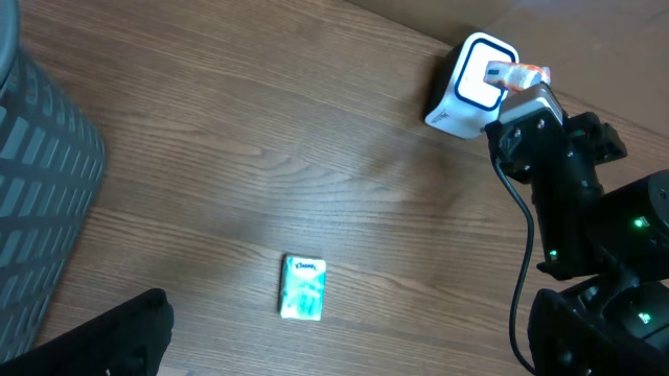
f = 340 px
How far forward, along the gripper's axis, is the grey ribbed bin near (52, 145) from the tips of the jaws (mm)? -> 164
What's the sideways correction so the jaws line up with the grey ribbed bin (mm)? -> left: 208
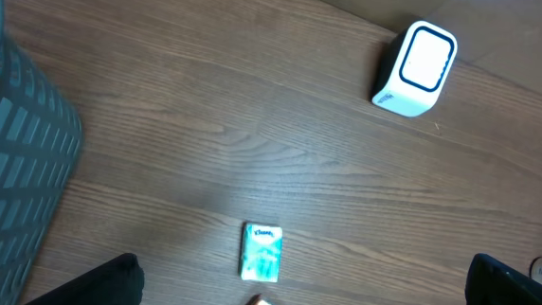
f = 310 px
How far forward, along the gripper's axis, is the teal packet from the tips of the jaws (mm)? -> 253
What's the sideways correction so the jaws line up with the teal packet (mm)? -> left: 40
